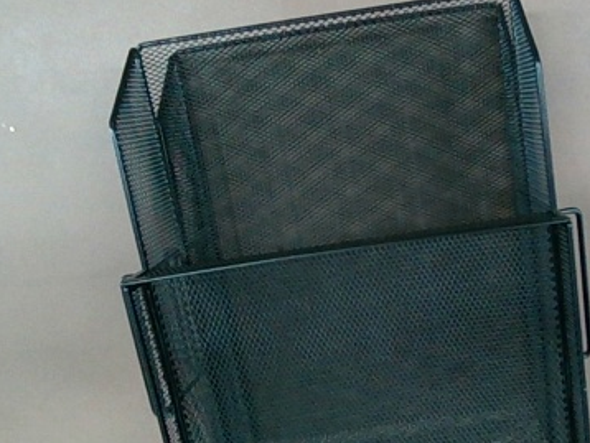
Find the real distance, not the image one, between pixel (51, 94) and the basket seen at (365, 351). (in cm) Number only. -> 31.0
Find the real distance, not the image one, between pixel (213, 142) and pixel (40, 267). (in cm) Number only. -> 17.5
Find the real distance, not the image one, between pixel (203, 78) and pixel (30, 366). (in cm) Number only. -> 27.9
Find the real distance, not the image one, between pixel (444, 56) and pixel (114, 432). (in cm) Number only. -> 40.7
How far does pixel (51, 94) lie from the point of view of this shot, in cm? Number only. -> 51.0
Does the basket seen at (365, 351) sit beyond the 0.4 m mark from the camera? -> yes
